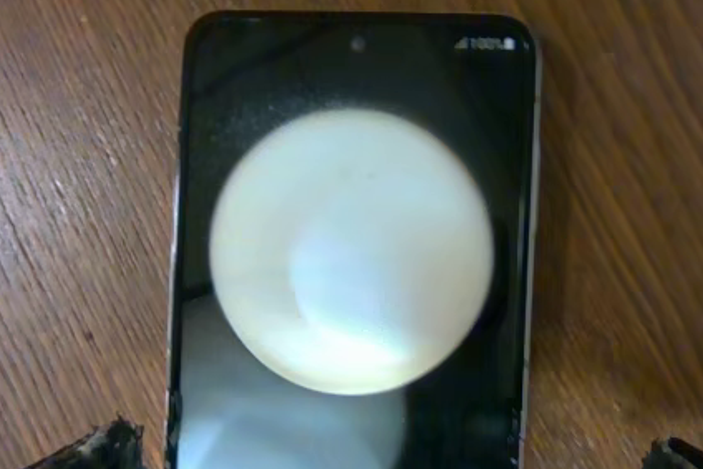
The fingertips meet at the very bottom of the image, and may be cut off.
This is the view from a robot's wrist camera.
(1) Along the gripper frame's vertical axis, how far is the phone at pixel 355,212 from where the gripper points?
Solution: Up 1.3 inches.
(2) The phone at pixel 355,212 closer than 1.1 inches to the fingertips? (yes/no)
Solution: No.
